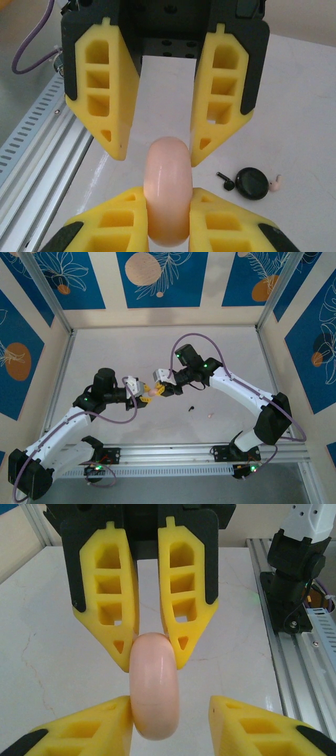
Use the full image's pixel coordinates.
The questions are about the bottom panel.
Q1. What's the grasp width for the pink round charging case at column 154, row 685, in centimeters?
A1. 1.9 cm

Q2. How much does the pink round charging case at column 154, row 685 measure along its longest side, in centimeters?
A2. 4.4 cm

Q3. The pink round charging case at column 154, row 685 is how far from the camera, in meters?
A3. 0.076 m

